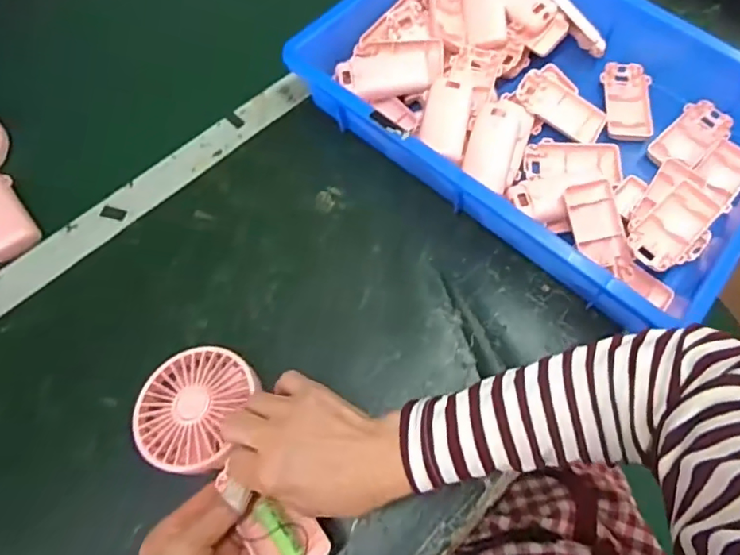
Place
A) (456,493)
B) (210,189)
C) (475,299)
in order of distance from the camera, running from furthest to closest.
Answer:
(210,189) > (475,299) > (456,493)

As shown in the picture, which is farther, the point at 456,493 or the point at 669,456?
the point at 456,493

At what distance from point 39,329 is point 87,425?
9.6 centimetres

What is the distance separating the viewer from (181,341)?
19.15 inches

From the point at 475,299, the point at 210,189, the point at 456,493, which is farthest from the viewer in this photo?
the point at 210,189

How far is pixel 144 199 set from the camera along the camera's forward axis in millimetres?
549

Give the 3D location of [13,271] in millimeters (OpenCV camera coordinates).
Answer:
(-308, -9, 530)

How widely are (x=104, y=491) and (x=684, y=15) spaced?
75.6 centimetres

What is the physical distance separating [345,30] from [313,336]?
307 millimetres

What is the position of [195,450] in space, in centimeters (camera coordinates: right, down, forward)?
(-11.9, 11.9, 41.9)

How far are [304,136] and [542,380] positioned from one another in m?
0.36

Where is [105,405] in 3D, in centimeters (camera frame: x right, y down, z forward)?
(-20.5, 9.8, 48.0)

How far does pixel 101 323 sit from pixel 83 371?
0.04 metres

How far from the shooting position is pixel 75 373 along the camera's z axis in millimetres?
484

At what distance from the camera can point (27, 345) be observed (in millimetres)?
500

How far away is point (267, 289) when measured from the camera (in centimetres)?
50.9

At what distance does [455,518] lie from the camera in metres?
0.43

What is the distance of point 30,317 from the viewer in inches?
20.16

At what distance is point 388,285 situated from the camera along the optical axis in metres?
0.50

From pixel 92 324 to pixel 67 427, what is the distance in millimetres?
81

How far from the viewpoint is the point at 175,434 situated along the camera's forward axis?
0.42 metres

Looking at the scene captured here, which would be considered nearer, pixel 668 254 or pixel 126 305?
pixel 668 254

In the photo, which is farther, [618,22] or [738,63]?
[618,22]
